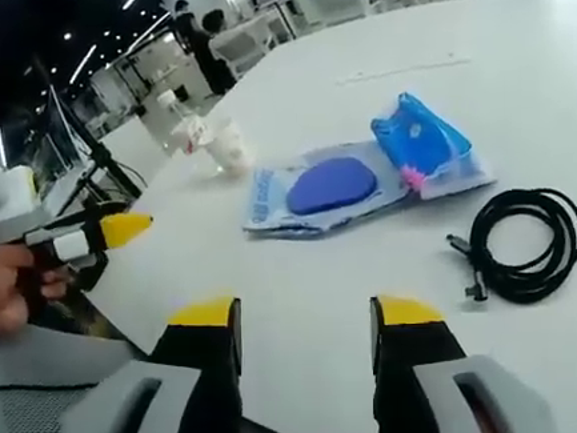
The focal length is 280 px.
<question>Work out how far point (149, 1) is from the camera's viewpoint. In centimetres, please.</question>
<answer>406.1 cm</answer>
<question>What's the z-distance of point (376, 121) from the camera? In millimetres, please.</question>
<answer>303 mm</answer>
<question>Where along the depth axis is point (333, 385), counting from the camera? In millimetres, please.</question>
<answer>192 mm</answer>
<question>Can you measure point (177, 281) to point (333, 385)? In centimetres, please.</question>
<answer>25.5 cm</answer>
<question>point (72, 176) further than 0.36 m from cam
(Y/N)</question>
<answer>Y</answer>
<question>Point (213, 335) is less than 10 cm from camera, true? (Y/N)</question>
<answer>Y</answer>
